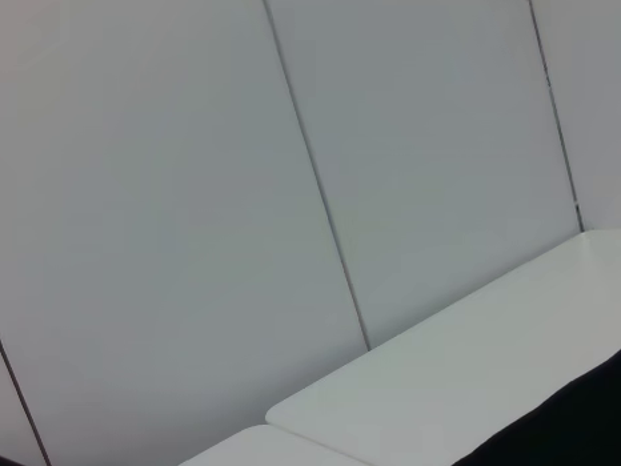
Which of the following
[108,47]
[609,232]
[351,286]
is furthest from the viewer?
[609,232]

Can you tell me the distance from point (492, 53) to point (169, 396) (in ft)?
1.98

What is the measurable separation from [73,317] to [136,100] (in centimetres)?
23.4

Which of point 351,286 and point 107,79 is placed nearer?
point 107,79

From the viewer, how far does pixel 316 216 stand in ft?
3.13

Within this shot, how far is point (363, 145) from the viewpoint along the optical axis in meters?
0.98

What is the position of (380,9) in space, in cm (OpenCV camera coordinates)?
(8.4, -26.9, 98.2)

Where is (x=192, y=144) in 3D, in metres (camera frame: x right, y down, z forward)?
(-0.128, -0.096, 0.870)

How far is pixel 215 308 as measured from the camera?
35.24 inches

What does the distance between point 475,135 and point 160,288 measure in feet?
1.54

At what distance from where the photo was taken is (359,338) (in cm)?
99.5

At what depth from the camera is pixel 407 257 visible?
40.38 inches

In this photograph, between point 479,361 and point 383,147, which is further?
point 383,147

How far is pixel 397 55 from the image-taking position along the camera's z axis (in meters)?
1.00

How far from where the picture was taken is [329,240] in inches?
38.03

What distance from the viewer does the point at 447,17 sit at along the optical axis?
1.03 m

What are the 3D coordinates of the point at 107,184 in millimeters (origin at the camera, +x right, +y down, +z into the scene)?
(-210, -50, 828)

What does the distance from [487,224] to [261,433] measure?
17.21 inches

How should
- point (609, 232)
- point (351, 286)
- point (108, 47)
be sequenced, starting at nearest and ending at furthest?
1. point (108, 47)
2. point (351, 286)
3. point (609, 232)

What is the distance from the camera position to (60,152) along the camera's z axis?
803mm

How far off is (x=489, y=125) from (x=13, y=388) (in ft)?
2.21

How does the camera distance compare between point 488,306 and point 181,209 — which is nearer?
point 181,209

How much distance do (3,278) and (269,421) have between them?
0.31 meters
